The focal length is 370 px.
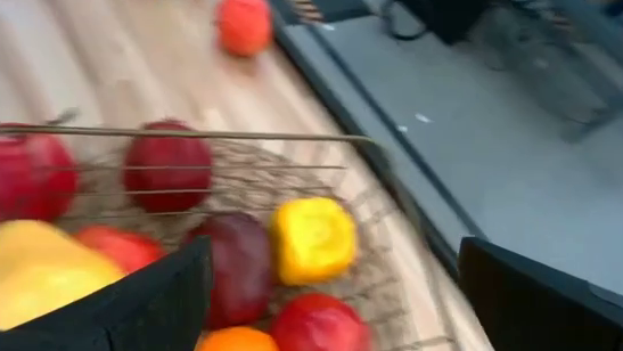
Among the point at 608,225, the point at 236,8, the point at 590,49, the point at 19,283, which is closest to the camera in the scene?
the point at 19,283

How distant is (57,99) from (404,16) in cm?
223.9

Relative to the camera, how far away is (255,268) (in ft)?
0.921

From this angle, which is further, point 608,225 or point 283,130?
point 608,225

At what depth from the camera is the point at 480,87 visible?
2.172m

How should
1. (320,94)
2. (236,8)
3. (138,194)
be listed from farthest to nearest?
(320,94)
(236,8)
(138,194)

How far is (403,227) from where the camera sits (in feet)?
1.486

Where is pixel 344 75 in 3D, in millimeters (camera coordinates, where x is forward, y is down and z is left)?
(1817, -483, -161)

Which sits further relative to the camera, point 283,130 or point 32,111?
point 283,130

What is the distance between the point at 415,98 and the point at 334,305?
1779mm

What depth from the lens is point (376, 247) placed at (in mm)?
420

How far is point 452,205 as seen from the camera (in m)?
1.613

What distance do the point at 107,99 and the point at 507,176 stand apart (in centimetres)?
187.7

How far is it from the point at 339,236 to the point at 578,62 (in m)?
2.805

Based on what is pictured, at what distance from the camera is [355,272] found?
38.4 cm

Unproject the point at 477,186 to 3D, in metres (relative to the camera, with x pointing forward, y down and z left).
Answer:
(1.731, 0.051, -0.777)

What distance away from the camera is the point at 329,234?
310mm

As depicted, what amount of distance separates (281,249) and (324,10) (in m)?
1.989

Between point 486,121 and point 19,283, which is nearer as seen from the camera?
point 19,283

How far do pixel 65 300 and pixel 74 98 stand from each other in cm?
28.4

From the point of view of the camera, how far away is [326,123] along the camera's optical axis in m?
0.494

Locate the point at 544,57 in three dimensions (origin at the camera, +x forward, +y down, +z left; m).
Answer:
(2.538, -0.800, -1.588)

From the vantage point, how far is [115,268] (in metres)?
0.207
